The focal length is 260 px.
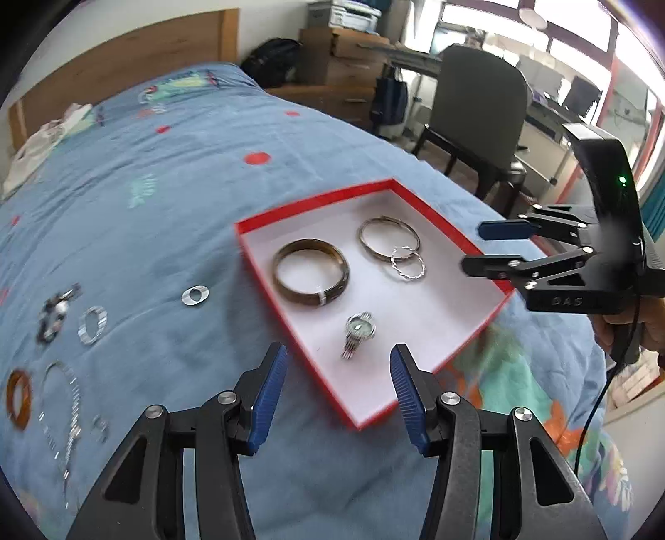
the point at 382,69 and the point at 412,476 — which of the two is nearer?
the point at 412,476

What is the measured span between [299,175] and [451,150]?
0.82m

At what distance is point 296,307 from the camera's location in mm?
218

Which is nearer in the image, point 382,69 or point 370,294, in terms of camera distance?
point 370,294

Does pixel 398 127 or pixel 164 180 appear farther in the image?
pixel 398 127

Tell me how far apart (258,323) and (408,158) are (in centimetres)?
43.5

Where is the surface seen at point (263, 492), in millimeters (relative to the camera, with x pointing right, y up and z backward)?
(-50, -140, -123)

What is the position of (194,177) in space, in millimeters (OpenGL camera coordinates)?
(-219, 161, -324)

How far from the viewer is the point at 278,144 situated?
1.366 ft

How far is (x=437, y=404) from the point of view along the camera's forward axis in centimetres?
7.3

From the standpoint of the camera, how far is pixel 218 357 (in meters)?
0.18

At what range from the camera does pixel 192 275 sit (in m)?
0.22

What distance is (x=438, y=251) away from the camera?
281 mm

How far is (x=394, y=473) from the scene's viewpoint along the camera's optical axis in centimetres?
14.4

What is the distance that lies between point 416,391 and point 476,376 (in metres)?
0.16

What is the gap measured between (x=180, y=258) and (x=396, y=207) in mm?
261

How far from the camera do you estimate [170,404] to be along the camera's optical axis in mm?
145
